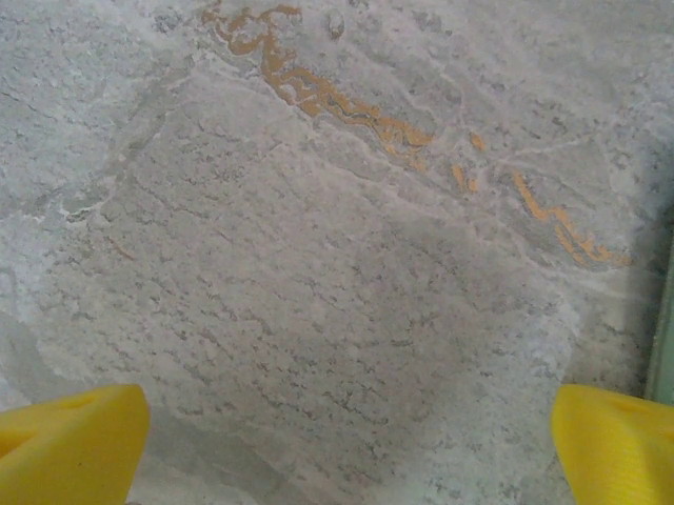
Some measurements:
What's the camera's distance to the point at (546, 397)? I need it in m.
I'd say 0.096 metres.
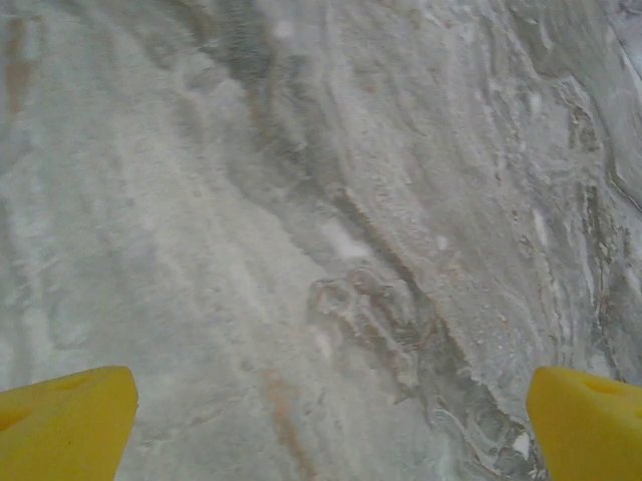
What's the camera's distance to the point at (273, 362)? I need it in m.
I'd say 0.225 metres.
